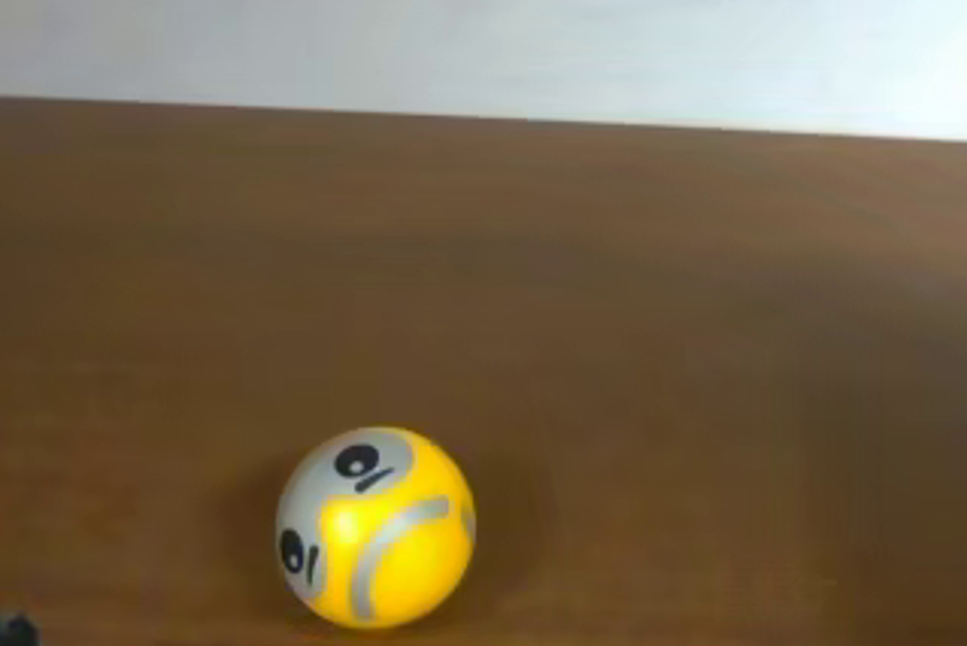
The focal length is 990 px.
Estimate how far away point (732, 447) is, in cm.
37.1
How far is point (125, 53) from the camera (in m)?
0.61
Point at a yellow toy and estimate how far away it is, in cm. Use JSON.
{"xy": [377, 508], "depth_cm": 27.4}
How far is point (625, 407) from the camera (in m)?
0.39
